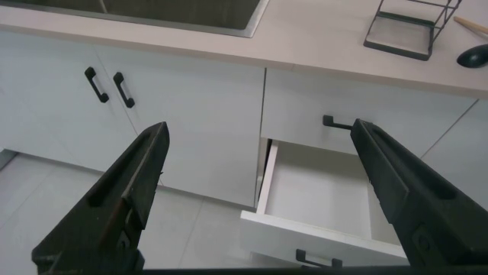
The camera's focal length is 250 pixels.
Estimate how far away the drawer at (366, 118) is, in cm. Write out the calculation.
Actual size ~ 33.6 cm
Edge pixels: (264, 103), (445, 131)
Size in the image = sqrt((445 - 264)**2 + (131 - 103)**2) = 183 px
Distance from the camera = focal length * actual size / size in the image = 250 * 33.6 / 183 = 45.9 cm
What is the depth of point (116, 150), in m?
0.811
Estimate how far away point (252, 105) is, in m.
0.509
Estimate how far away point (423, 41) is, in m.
0.436
